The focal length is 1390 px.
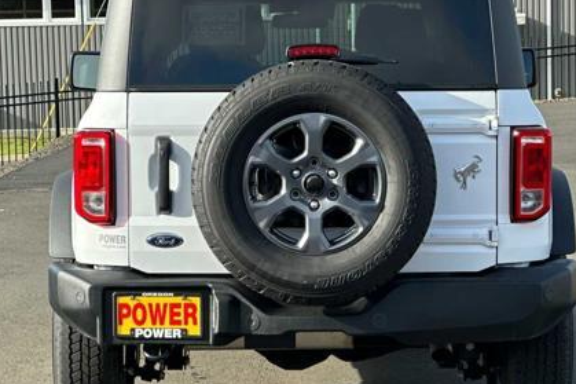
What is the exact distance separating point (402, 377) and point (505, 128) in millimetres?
2283

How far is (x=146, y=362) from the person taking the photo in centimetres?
597

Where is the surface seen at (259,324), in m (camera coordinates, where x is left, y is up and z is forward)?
(0.11, -0.51, 5.38)

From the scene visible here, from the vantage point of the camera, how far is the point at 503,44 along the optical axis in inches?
223

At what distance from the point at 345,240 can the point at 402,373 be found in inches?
97.7

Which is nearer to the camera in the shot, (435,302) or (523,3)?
(435,302)

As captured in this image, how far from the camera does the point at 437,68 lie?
5.63 metres

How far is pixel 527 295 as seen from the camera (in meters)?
5.46

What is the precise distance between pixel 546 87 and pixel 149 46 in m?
20.8

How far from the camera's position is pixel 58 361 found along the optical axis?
19.5ft

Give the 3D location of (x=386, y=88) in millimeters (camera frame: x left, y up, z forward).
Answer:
(-370, 386, 5214)

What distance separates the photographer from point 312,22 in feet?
19.0

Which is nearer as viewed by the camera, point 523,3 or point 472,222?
point 472,222

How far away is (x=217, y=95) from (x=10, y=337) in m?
3.53

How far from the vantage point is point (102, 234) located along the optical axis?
558cm

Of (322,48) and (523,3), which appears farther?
(523,3)

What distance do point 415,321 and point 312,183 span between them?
71 cm

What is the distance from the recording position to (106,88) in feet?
18.4

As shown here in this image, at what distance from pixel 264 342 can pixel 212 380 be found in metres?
1.99

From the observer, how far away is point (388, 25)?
573cm

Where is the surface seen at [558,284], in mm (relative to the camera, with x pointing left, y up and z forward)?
(-1083, -368, 5562)
